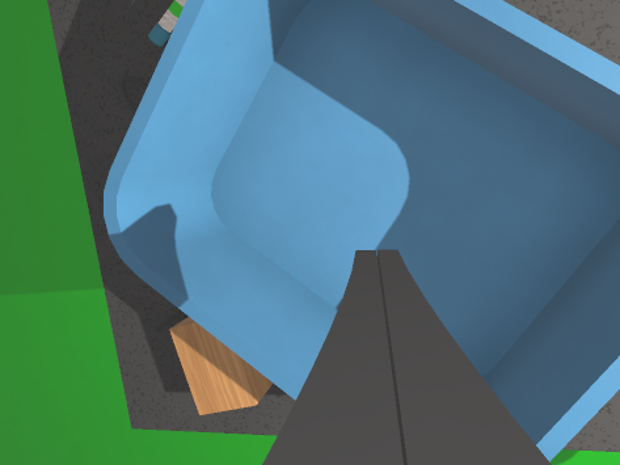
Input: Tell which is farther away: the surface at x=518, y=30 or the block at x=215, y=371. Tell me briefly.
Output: Farther: the block at x=215, y=371
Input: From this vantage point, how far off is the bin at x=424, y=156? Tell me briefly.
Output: Looks like 0.234 metres.
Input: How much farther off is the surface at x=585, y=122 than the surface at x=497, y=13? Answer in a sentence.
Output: Depth difference is 0.054 metres.
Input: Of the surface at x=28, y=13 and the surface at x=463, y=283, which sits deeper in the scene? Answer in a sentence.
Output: The surface at x=28, y=13, it's more distant.
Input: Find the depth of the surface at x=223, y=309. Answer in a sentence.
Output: It's roughly 0.213 metres from the lens.
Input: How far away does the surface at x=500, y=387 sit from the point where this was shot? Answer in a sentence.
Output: It's about 0.223 metres away.
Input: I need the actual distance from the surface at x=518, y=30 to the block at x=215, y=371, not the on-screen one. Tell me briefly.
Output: roughly 0.256 metres
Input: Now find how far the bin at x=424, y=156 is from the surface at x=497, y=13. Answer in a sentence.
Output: It's about 0.103 metres.
